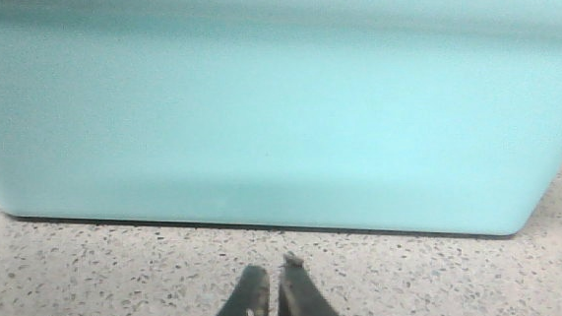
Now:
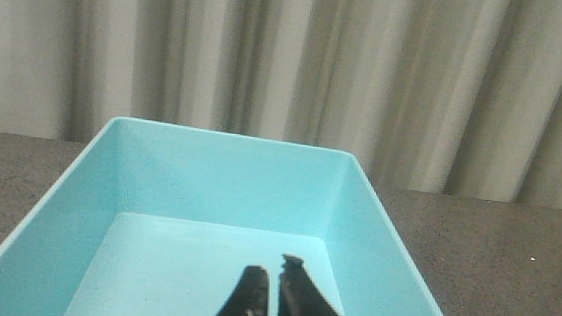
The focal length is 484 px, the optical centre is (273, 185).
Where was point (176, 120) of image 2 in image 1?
out of view
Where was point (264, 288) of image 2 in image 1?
on the gripper
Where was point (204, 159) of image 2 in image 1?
out of view
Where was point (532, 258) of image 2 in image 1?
out of view
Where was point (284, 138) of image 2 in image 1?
out of view
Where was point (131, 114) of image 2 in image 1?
out of view
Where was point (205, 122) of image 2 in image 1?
out of view
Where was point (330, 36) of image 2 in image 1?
out of view
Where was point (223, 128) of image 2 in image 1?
out of view
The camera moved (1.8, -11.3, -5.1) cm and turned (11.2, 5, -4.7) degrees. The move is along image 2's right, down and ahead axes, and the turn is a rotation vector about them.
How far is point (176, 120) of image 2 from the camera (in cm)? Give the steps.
In image 1: out of view, so can't triangulate
Depth by eye: about 66.0 cm
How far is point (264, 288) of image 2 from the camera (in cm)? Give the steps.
In image 1: it moves with the camera, so can't triangulate
Depth by eye: about 9.9 cm
